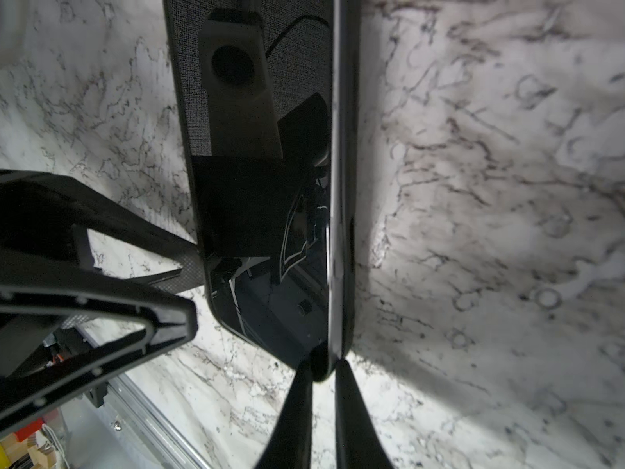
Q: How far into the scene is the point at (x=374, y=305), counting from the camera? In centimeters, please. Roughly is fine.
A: 9 centimeters
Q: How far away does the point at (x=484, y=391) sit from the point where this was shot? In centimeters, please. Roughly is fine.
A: 8 centimeters
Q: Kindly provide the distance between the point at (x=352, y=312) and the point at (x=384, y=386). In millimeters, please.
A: 31 millimeters
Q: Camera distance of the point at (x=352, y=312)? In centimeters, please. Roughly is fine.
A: 10 centimeters
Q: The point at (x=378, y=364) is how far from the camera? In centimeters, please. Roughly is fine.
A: 10 centimeters
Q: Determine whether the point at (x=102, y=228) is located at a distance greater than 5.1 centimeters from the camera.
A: Yes
